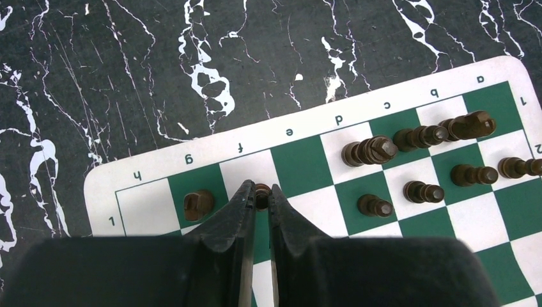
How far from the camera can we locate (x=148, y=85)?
198 millimetres

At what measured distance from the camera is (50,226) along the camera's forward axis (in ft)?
0.62

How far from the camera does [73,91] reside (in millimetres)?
196

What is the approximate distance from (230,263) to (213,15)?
0.20 meters

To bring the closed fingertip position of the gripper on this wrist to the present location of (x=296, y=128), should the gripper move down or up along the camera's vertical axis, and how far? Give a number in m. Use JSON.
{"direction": "up", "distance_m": 0.037}

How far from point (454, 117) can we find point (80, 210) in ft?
0.90

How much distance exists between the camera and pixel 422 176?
197mm

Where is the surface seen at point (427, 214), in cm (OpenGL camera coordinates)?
(11.5, -4.1, -19.5)

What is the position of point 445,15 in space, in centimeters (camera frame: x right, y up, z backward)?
(13.7, 10.7, -20.8)

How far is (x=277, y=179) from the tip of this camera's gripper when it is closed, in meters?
0.04

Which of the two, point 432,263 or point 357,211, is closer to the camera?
point 432,263

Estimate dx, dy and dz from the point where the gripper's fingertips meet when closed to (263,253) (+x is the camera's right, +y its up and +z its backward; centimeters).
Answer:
(0.1, -4.9, -4.0)

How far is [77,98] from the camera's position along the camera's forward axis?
19.5 cm

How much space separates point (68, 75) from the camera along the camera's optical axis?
0.20m

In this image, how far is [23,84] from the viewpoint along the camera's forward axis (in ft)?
0.64

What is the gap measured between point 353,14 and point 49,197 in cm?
25.5

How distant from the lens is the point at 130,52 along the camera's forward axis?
199 millimetres

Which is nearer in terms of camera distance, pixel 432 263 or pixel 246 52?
pixel 432 263

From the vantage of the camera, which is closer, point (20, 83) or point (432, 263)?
point (432, 263)

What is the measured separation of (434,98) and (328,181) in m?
0.10

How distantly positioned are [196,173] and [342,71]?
12.8 centimetres

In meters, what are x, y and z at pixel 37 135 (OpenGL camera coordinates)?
(-0.161, 0.015, -0.193)

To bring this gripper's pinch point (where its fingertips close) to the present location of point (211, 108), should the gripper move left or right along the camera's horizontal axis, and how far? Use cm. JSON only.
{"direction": "left", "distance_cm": 3.7}

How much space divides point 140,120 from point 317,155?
0.13 metres

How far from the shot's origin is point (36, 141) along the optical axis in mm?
192
